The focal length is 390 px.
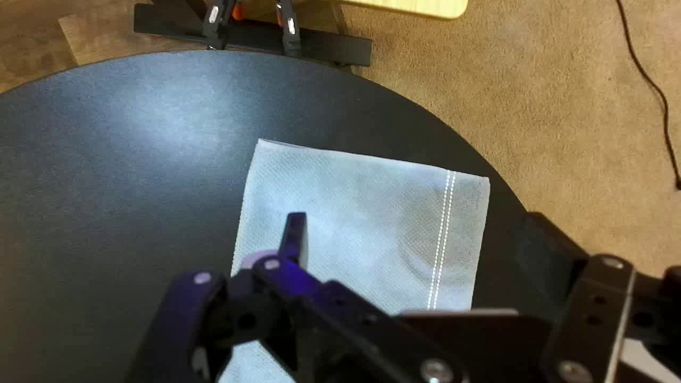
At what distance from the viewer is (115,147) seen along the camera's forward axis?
1.584 ft

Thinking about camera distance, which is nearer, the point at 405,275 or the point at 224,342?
the point at 224,342

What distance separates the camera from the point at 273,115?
505 millimetres

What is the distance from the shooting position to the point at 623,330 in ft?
0.278

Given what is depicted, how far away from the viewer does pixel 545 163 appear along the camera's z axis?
1.585m

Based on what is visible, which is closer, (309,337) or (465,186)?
(309,337)

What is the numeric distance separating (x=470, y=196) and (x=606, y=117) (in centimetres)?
142.0

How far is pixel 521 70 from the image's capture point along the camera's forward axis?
5.037 ft

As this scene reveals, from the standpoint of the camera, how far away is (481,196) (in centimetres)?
55.1

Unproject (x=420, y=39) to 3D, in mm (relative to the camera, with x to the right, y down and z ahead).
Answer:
(291, -578, 1473)

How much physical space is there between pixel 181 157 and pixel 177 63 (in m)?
0.117

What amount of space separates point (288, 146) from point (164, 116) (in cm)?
15.8

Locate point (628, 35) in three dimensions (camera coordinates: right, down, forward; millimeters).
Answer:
(1148, -632, 1576)

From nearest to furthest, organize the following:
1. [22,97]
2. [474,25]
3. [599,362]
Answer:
[599,362], [22,97], [474,25]

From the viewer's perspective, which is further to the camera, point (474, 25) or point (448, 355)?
point (474, 25)

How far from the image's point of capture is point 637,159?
1.638m

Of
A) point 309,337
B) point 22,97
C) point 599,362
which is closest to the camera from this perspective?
point 599,362

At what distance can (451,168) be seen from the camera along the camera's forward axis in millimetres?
543

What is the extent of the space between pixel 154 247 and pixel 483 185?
45.1 centimetres

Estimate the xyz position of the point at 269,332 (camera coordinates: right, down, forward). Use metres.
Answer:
(-0.022, 0.042, 0.116)

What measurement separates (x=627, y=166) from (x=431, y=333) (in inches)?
76.50

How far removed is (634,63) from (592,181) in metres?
0.503

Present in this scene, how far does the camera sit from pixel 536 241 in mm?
148
